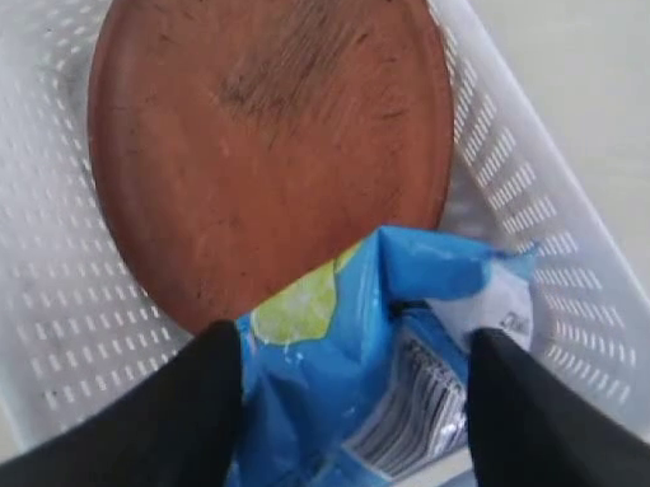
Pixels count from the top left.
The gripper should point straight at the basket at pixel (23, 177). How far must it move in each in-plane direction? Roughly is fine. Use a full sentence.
To center the basket on the tool axis, the gripper moves 10 centimeters left and 1 centimeter up.
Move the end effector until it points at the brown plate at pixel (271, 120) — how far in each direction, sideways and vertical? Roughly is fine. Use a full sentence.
The sideways and vertical offset from the gripper's axis to the brown plate is 2 centimeters left and 3 centimeters up.
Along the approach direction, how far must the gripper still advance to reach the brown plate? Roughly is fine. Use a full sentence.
Moving straight along its axis, the tool tip reaches the level of the brown plate after 11 centimeters.
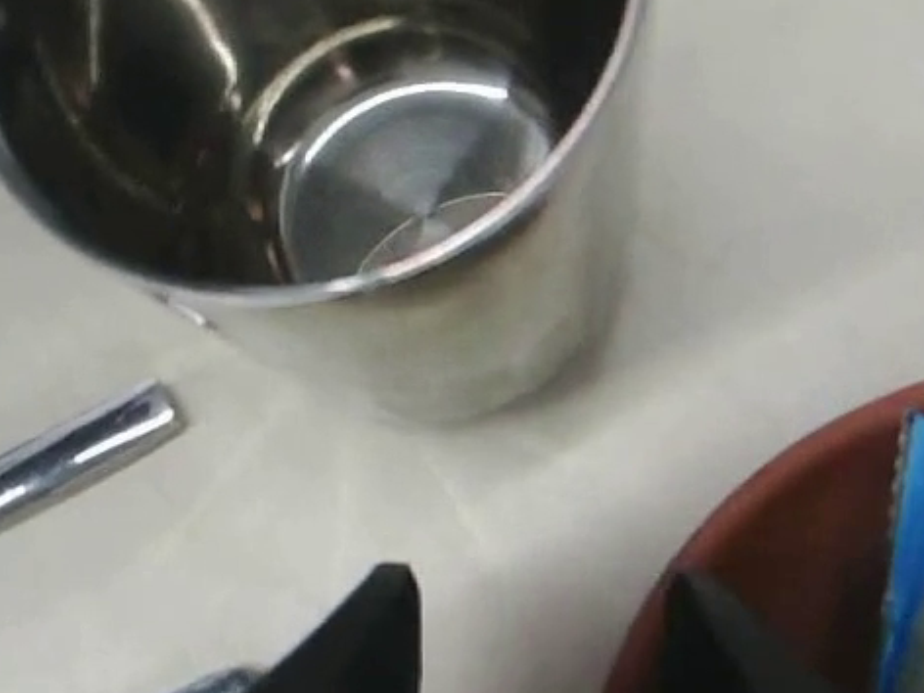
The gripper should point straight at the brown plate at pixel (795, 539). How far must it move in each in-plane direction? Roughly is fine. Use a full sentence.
To center the brown plate on the tool axis, the gripper moves 4 centimeters right and 0 centimeters up.
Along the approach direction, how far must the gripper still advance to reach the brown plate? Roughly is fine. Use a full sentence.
Moving straight along its axis, the tool tip reaches the level of the brown plate after 2 centimeters.
